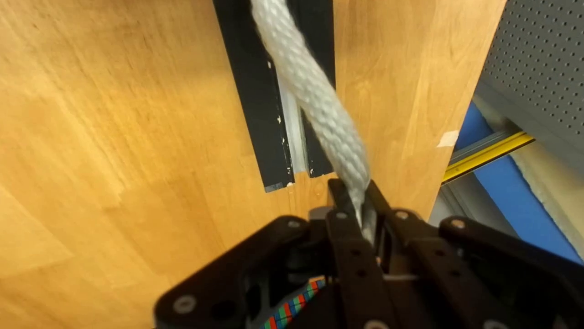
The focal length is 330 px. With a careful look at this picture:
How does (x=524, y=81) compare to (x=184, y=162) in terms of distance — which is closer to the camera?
(x=184, y=162)

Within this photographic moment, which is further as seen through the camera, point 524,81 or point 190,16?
point 524,81

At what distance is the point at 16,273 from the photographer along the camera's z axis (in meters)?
0.356

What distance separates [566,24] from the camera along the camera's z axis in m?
0.752

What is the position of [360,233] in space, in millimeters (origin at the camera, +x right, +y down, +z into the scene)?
(22, 22, 109)

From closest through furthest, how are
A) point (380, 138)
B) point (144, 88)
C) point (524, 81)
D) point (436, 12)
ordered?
point (144, 88) → point (436, 12) → point (380, 138) → point (524, 81)

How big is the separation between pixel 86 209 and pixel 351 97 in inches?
10.86

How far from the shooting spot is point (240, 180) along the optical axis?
35.2 cm

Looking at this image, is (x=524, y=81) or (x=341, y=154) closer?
(x=341, y=154)

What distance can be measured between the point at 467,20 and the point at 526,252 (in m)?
0.262

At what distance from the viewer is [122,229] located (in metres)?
0.355

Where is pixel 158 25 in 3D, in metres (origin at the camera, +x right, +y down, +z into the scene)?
(-0.093, -0.098, 0.232)

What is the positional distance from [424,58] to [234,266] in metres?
0.287

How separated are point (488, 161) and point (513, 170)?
90mm

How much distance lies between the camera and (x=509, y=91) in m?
0.951

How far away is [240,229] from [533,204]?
910 millimetres

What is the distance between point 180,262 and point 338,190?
33.0 centimetres

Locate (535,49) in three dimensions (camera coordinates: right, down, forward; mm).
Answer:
(607, -293, 840)

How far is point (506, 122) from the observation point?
3.287 ft

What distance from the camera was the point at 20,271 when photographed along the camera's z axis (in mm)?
355

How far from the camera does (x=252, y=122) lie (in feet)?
0.777

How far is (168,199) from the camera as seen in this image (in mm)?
343

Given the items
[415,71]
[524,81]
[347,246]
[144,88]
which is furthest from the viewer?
[524,81]
